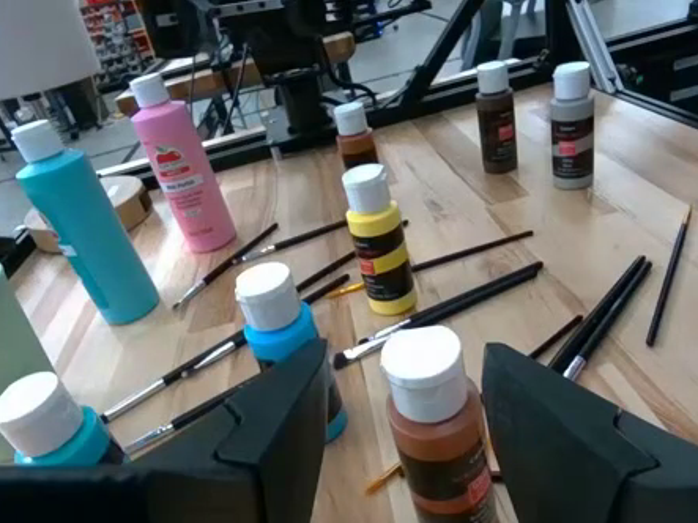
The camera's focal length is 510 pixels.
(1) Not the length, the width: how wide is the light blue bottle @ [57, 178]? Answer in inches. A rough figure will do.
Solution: Around 2 inches across.
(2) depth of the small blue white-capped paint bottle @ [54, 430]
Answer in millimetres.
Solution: Around 207 millimetres.
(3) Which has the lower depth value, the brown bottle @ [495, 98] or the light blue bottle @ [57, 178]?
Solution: The light blue bottle is nearer.
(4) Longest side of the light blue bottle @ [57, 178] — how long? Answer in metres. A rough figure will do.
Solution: Approximately 0.16 metres.
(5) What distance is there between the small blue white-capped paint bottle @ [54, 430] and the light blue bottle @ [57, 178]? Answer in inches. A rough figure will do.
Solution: About 9 inches, straight-line.
